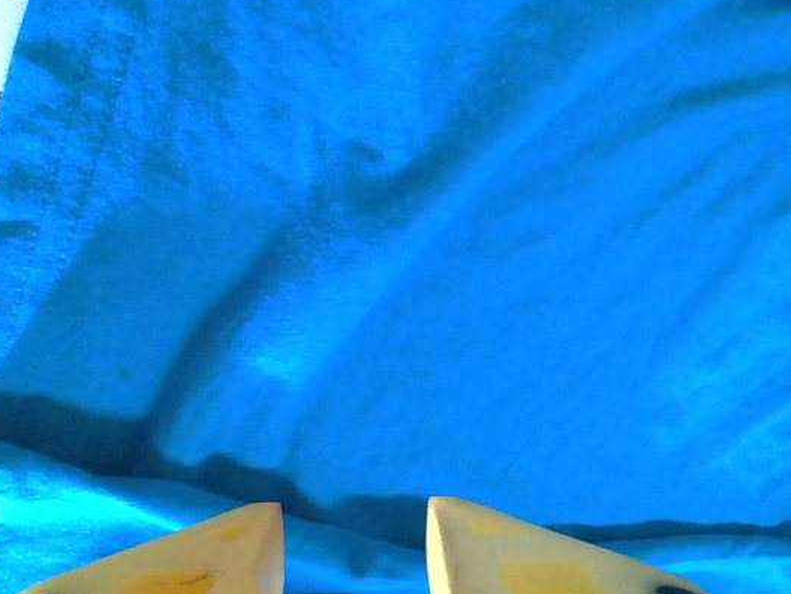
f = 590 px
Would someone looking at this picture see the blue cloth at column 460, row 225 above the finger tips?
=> yes
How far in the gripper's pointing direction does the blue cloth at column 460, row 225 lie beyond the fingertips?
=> 9.2 centimetres
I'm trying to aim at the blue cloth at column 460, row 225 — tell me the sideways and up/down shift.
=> 3.1 centimetres right, 2.2 centimetres up
